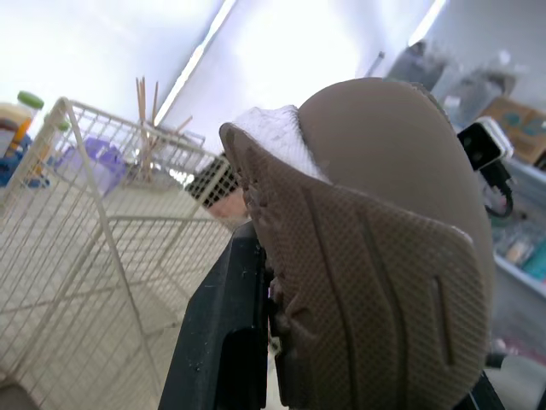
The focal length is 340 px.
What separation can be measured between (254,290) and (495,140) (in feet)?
1.075

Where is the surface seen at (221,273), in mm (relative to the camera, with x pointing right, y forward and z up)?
(-11, 70, -15)

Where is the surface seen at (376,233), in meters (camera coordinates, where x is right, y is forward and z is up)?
(0.017, 0.056, -0.005)

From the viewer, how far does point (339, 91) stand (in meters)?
0.072

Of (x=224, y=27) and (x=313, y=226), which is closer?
(x=313, y=226)

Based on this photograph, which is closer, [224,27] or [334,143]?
[334,143]

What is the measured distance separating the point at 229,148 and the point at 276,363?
0.149 ft

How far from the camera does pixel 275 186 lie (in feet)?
0.202

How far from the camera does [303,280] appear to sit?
60 mm

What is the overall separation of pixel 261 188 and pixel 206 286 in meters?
0.023

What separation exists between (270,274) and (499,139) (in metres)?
0.329

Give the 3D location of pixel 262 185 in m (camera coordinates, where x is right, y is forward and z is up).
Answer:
(-0.002, 0.064, 0.003)

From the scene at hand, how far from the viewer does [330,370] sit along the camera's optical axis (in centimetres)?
6.0

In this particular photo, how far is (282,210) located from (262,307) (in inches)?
0.76

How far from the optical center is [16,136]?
50.5cm

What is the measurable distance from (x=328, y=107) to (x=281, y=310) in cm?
4.2

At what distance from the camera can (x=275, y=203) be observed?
0.062 meters

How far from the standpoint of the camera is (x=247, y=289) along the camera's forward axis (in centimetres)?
6.6

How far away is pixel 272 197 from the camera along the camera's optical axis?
0.062 m

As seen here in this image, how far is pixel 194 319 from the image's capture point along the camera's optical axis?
0.209ft
